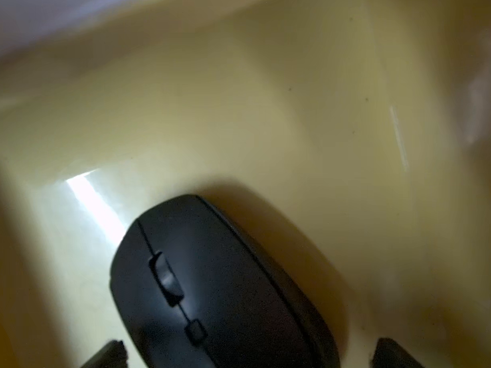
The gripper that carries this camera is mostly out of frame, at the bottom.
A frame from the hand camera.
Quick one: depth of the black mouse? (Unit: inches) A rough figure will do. ~3 inches.
